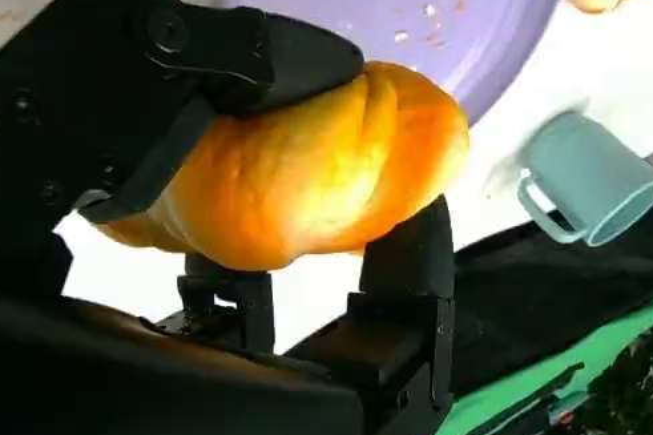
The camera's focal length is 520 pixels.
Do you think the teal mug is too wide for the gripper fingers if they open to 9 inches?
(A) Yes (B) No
B
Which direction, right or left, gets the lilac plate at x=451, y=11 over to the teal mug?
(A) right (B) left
A
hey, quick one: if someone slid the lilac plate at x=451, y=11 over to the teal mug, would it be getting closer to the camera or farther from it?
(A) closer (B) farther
B
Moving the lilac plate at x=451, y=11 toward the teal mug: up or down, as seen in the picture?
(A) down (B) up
A
